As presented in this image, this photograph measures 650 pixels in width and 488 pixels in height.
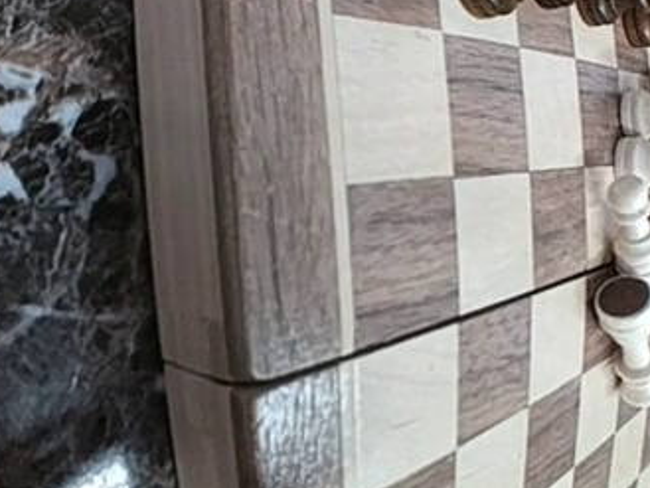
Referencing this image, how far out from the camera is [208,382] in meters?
0.108

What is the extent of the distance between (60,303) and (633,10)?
7.13 inches

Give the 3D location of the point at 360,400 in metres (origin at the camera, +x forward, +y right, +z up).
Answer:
(0.121, 0.007, -0.028)

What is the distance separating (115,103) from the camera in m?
0.112

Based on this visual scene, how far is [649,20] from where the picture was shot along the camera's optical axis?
191mm

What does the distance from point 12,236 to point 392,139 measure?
0.225ft

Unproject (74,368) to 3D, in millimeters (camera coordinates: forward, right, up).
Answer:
(109, -43, -21)

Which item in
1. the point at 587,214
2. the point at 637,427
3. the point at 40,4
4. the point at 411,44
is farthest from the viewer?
the point at 637,427

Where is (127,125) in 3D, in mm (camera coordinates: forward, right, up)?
(114, -34, 21)

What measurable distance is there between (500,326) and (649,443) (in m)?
0.141

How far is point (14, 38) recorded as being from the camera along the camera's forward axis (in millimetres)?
99

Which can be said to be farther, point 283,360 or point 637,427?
point 637,427

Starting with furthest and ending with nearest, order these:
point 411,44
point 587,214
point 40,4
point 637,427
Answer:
point 637,427 → point 587,214 → point 411,44 → point 40,4

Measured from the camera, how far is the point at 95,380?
112mm

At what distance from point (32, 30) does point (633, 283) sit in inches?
6.84

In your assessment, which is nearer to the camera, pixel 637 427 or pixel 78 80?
pixel 78 80

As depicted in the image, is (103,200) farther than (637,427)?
No

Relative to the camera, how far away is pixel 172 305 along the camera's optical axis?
114 mm

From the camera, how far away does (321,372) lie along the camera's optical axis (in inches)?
4.44

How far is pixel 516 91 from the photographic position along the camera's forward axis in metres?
0.155

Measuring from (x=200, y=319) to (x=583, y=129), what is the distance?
127mm

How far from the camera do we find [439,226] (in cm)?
13.5
